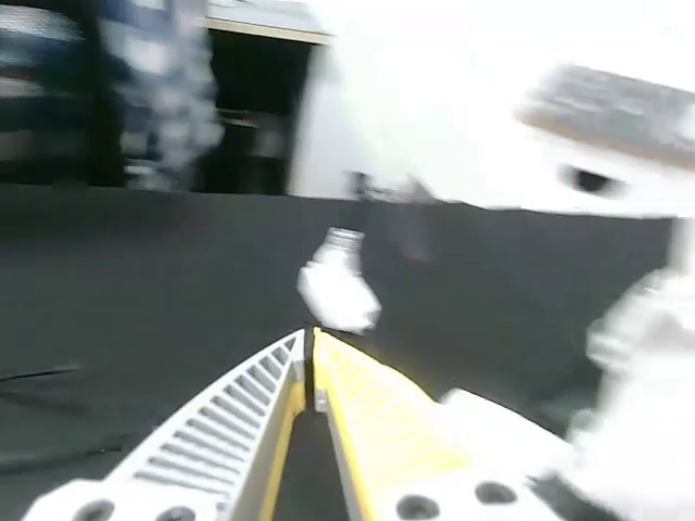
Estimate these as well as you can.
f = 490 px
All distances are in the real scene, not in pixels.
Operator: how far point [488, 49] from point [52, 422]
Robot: 117.8 centimetres
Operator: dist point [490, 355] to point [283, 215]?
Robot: 21.1 centimetres
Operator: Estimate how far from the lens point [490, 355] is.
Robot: 33.2 centimetres
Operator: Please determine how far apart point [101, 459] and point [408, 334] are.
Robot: 19.5 centimetres
